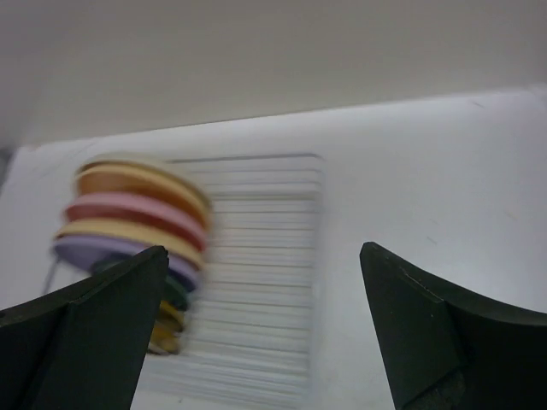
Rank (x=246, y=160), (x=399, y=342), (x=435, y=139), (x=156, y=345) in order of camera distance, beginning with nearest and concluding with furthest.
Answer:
(x=399, y=342) < (x=156, y=345) < (x=435, y=139) < (x=246, y=160)

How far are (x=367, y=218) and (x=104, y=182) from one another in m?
0.367

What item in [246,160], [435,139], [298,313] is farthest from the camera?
[246,160]

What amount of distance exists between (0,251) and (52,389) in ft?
2.654

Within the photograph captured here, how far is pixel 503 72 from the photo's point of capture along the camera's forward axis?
50.4 centimetres

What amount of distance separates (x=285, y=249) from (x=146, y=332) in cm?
40.4

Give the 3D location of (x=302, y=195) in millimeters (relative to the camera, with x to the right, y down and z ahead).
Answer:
(44, -20, 550)

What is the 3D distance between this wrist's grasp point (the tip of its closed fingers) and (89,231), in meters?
0.314

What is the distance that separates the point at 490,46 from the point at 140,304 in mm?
557

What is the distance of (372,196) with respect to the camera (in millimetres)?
518

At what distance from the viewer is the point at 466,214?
1.543 feet

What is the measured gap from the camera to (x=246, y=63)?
0.529m

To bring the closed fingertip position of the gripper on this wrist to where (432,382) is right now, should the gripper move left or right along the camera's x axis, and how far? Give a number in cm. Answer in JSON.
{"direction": "right", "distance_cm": 4.4}

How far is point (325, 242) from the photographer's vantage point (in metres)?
0.511

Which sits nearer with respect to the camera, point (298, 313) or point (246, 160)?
point (298, 313)

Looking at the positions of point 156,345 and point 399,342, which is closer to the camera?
point 399,342

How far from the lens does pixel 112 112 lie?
2.167 ft

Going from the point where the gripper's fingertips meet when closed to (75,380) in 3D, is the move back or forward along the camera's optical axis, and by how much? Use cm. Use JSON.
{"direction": "back", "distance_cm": 6.7}

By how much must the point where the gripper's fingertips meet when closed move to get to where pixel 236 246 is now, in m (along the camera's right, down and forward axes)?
(-0.058, 0.044, 0.399)

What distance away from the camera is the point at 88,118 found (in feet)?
2.239

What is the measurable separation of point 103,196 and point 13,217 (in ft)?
1.552

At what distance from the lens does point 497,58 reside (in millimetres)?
484

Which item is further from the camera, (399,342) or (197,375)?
(197,375)

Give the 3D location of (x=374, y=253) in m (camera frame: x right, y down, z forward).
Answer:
(0.038, 0.018, 0.130)

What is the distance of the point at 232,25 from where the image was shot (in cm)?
46.5

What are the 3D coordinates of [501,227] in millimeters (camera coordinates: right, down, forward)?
(306, 27, 452)

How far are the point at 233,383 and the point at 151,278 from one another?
405 mm
